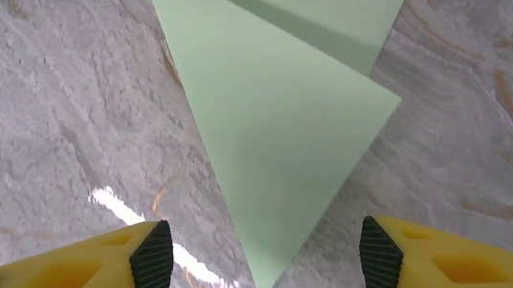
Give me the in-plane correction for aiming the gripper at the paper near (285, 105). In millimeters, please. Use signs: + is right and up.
+8, +8
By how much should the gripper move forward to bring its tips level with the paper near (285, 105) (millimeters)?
58
